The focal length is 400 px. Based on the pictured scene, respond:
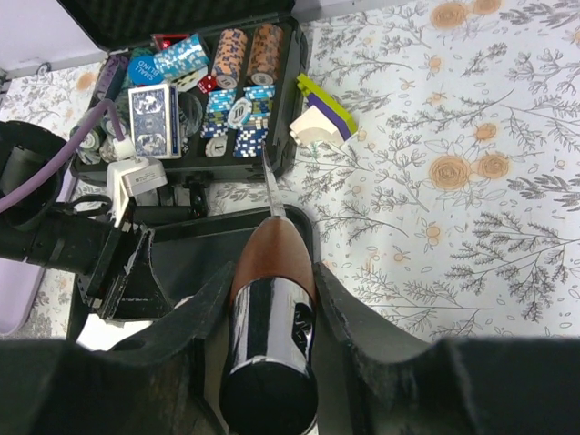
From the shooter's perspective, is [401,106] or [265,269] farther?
[401,106]

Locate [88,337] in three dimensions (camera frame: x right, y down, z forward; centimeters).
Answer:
(-25.4, 15.1, 48.3)

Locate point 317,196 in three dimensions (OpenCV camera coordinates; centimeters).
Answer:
(3.1, -2.5, 45.9)

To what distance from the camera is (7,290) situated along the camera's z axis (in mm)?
602

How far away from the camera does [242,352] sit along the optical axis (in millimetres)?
87

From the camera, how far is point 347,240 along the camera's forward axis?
0.429 meters

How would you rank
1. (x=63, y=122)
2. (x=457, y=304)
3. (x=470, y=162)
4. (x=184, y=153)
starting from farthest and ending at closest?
(x=63, y=122) > (x=184, y=153) > (x=470, y=162) > (x=457, y=304)

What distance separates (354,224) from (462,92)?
0.186 metres

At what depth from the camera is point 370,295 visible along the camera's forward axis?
15.80 inches

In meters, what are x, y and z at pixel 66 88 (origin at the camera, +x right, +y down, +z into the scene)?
(-0.419, -0.242, 0.722)

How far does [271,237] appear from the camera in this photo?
0.141 metres

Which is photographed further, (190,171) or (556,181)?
(190,171)

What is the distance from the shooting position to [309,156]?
0.480 metres

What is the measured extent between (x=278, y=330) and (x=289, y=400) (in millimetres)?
15

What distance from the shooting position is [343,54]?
50.9 centimetres

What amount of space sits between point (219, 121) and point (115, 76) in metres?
0.199

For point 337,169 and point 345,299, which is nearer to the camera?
point 345,299

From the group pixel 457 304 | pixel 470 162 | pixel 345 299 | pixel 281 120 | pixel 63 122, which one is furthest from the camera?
pixel 63 122

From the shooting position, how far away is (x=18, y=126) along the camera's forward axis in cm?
30.0

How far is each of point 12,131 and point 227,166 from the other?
21.4 centimetres

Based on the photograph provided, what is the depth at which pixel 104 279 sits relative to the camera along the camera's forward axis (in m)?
0.370

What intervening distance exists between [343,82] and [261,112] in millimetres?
118

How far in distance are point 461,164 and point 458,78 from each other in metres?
0.104
